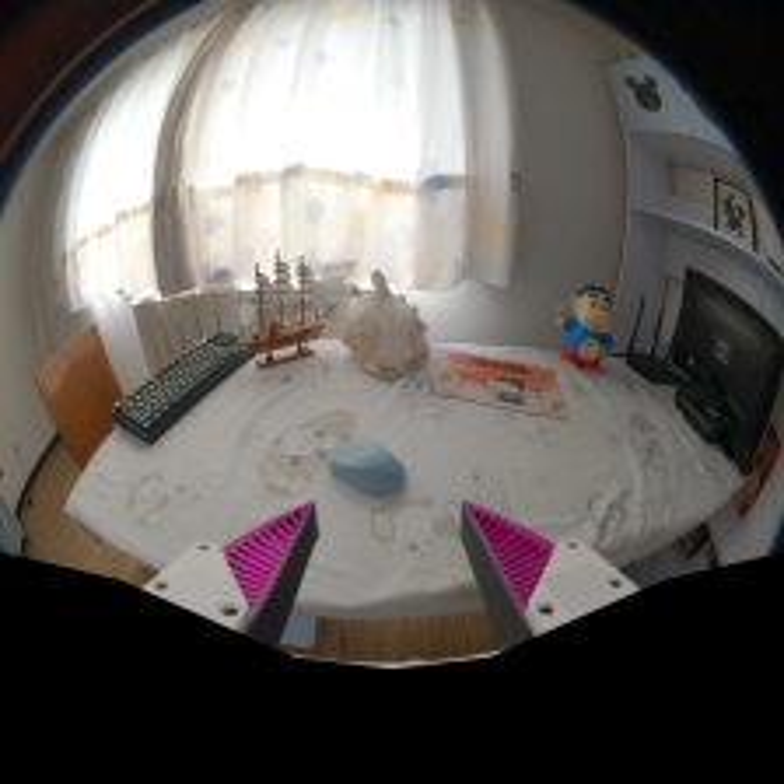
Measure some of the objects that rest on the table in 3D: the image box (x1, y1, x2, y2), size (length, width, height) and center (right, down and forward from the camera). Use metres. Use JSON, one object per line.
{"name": "light blue computer mouse", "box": [326, 441, 406, 497], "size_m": [0.093, 0.048, 0.033], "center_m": [-0.033, 0.094, 0.369]}

